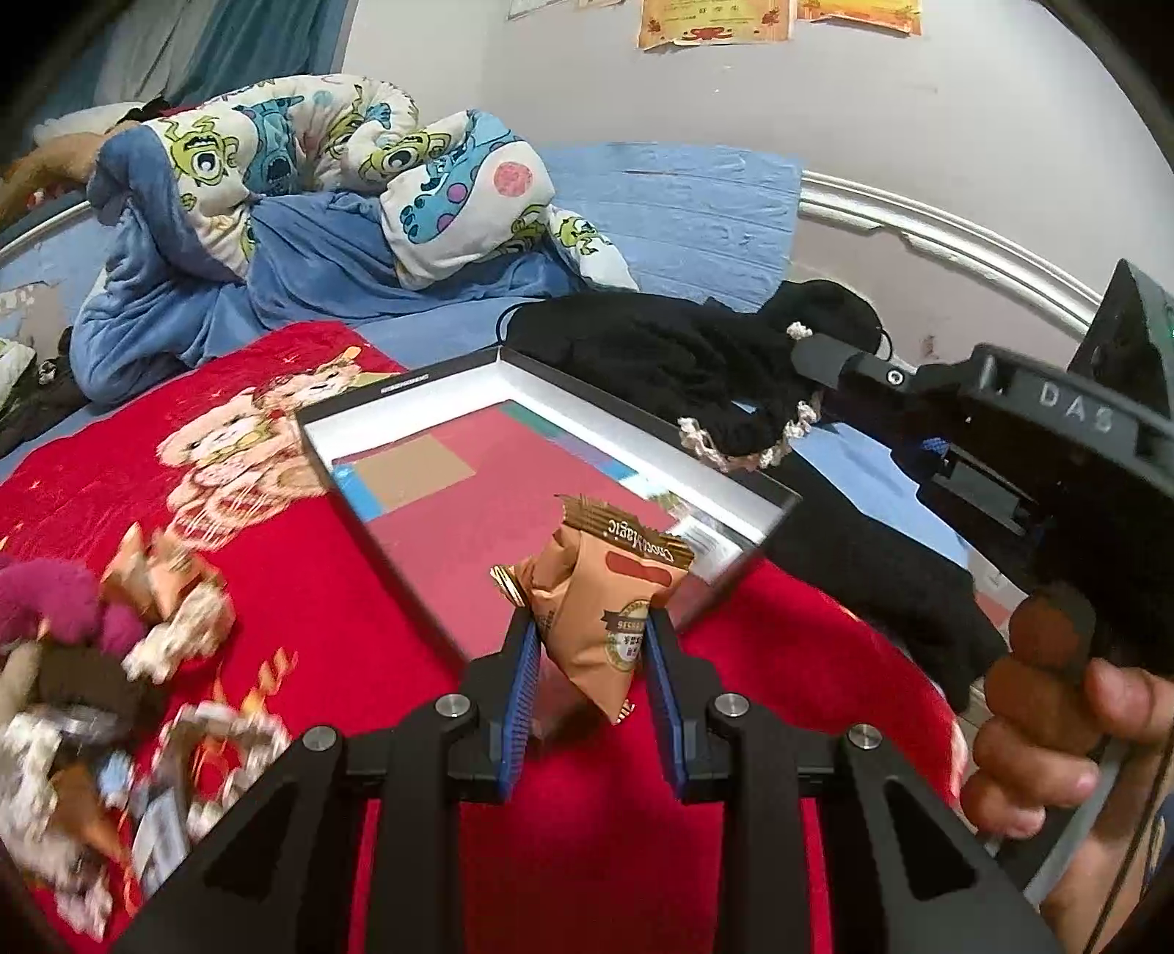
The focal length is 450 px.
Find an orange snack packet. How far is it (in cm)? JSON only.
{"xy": [593, 584], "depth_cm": 10.7}
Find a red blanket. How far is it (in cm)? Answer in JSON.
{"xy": [593, 849], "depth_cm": 13.3}
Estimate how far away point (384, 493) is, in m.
0.281
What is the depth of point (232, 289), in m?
0.558
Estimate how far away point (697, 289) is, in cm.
81.9
